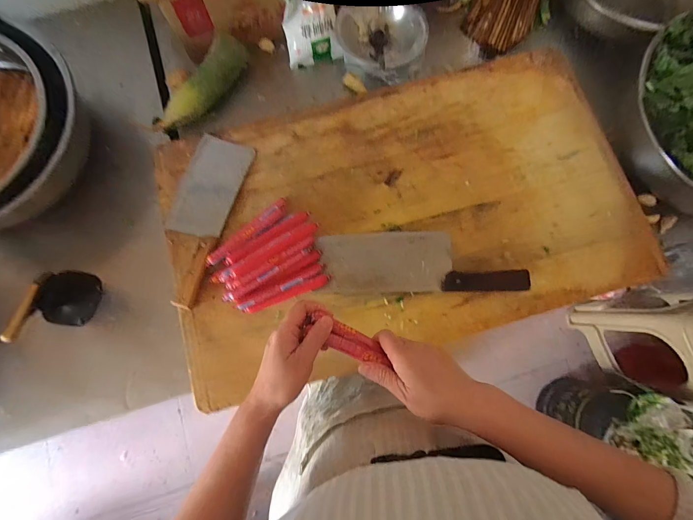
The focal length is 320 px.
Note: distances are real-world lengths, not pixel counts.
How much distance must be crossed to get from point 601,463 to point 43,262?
86.2cm

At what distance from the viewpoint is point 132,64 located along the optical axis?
0.69m

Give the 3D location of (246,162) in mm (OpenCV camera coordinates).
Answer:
(-167, -163, 531)

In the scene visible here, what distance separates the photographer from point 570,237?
512 mm

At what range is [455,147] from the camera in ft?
1.80

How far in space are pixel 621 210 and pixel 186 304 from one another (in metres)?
0.70

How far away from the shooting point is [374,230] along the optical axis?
0.51 m

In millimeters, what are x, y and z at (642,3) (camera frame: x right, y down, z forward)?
(645, -558, 691)

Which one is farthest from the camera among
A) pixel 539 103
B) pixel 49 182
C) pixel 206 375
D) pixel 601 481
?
pixel 539 103

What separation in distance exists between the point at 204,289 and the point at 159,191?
0.616 ft

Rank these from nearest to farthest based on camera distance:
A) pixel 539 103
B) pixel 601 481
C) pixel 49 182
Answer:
pixel 601 481, pixel 49 182, pixel 539 103

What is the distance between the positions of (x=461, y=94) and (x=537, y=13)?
31.0 cm

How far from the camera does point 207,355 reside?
1.530ft

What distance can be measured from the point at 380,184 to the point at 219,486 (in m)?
0.44

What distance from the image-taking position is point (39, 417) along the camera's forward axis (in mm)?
532

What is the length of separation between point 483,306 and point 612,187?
306 mm

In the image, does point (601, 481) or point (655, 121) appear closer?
point (601, 481)

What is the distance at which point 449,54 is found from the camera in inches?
25.73

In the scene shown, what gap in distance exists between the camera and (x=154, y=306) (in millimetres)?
532

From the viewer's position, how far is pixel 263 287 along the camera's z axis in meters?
0.46

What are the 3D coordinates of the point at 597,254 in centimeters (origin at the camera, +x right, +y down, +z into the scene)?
(40.0, -0.9, 50.7)

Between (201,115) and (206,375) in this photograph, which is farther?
(201,115)

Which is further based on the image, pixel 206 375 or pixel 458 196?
pixel 458 196
